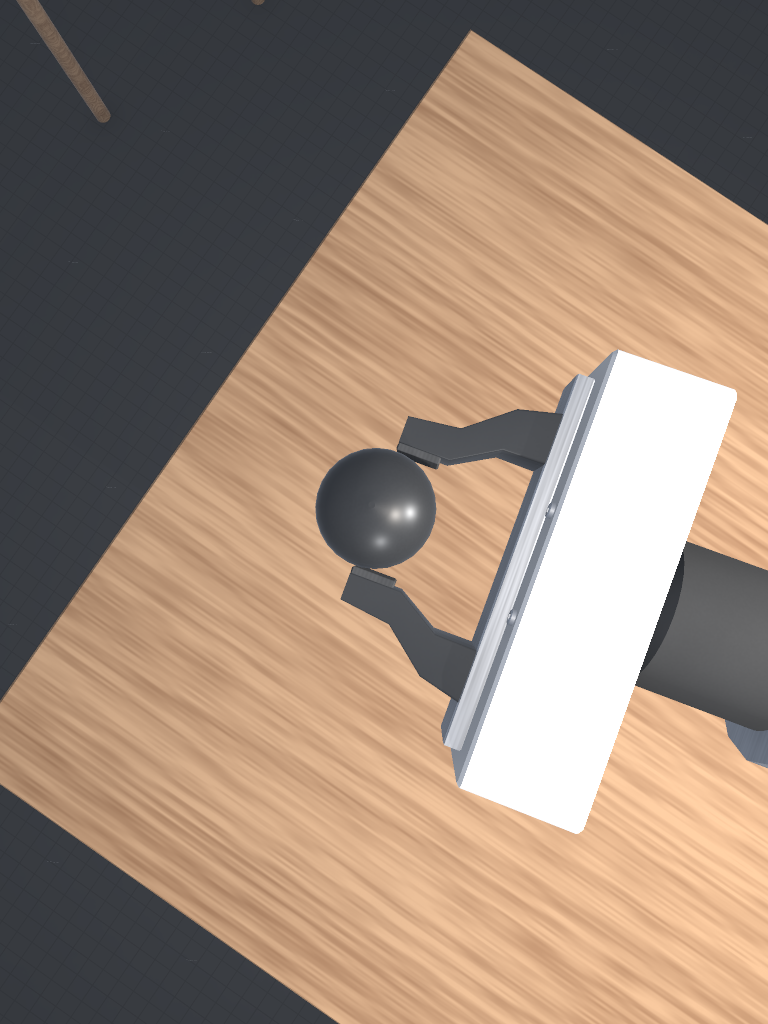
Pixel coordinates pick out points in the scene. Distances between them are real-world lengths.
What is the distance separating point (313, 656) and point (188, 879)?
0.627 feet

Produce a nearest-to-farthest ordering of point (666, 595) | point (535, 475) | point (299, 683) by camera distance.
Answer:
point (666, 595), point (535, 475), point (299, 683)

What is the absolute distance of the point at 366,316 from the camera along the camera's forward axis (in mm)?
516

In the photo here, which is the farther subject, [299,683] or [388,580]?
[299,683]

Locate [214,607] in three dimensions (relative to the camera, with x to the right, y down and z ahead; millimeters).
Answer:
(-130, 73, 506)

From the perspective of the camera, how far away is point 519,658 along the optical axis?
0.190 m

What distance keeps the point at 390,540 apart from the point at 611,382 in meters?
0.080

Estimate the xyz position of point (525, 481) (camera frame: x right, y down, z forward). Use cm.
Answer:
(11.0, -2.4, 51.0)

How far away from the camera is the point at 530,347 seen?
20.28 inches

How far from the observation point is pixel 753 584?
193mm

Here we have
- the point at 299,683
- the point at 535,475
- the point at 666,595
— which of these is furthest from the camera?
the point at 299,683

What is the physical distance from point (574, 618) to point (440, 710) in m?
0.336

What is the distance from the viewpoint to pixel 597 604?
0.189 metres

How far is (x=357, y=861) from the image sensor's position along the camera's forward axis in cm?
49.7

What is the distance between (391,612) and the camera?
20.8cm

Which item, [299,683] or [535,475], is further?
[299,683]

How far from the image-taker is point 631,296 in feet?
1.696

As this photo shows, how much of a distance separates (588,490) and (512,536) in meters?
0.035

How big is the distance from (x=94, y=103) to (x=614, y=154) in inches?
43.61

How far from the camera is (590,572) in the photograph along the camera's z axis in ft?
0.623

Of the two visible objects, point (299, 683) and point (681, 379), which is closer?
point (681, 379)

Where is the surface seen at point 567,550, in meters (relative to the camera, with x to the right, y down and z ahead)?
(0.053, 0.011, 0.190)

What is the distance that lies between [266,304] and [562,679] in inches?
46.80
